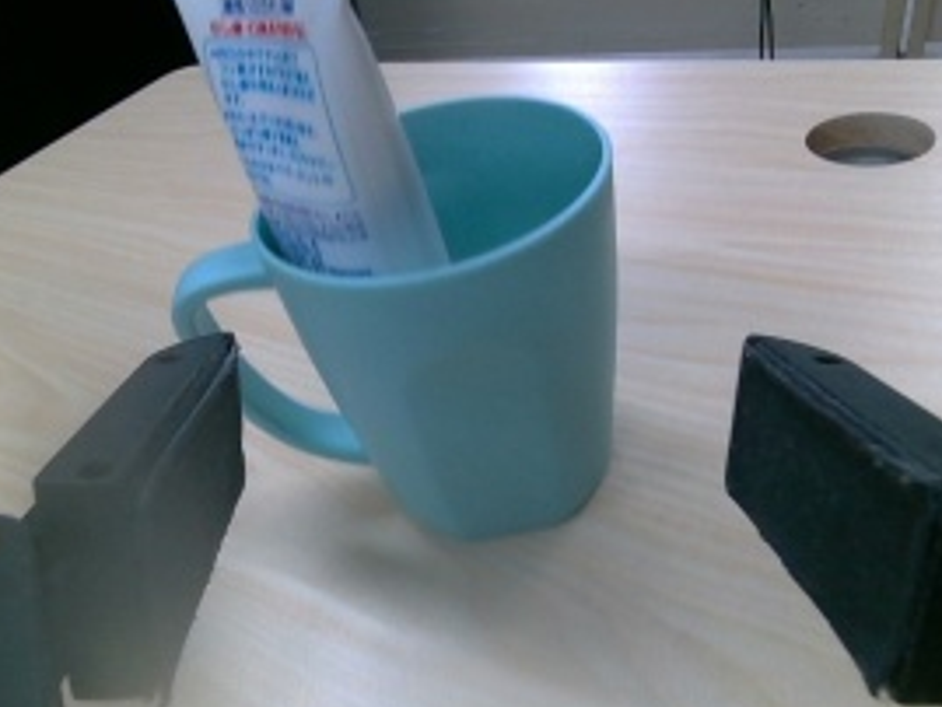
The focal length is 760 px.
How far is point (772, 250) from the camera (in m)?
0.289
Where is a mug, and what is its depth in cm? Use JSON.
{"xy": [460, 348], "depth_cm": 17.0}
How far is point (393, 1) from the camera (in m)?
1.583
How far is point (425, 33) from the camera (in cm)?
160.0
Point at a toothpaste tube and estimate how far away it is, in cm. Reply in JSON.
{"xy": [302, 99], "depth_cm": 15.4}
